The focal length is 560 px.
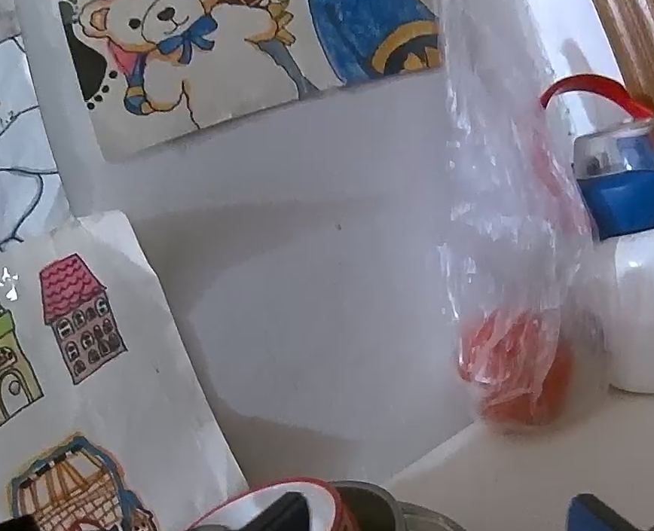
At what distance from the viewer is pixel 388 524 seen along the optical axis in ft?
0.629

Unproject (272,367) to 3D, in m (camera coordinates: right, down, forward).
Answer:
(-0.032, 0.058, 0.319)

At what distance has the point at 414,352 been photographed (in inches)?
13.87

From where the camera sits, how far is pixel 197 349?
0.305 m

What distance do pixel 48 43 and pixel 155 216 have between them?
0.128 m

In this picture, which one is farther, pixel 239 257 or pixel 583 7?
pixel 583 7

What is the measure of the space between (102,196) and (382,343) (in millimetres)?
191

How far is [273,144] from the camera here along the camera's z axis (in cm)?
32.8

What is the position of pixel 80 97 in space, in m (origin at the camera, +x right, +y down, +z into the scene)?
(-0.142, -0.099, 0.286)

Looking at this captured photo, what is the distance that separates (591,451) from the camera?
26.0 centimetres

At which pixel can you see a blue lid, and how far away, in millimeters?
[633,202], 264 millimeters

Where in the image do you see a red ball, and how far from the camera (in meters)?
(519, 373), 0.288 meters

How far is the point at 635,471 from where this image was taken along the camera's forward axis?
22.6 cm

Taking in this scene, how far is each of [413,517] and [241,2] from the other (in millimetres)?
310

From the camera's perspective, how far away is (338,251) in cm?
33.9

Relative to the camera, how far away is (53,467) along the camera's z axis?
26.6 centimetres

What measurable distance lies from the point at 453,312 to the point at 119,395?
201mm

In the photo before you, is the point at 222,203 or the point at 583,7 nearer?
the point at 222,203
